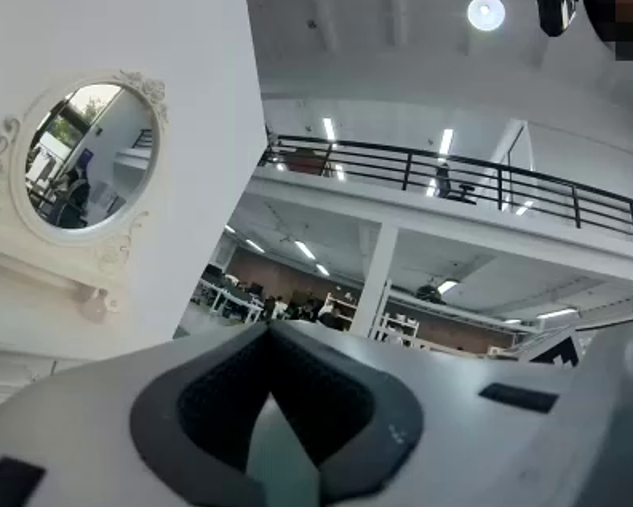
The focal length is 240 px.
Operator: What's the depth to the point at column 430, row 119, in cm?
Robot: 442.8
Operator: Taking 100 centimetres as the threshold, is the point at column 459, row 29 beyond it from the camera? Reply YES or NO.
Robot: YES
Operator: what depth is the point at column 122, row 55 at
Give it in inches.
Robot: 18.6
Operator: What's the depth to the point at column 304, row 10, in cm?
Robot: 297.7
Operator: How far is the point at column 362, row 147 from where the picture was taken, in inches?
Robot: 145.2
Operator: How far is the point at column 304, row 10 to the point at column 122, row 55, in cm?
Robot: 445.4
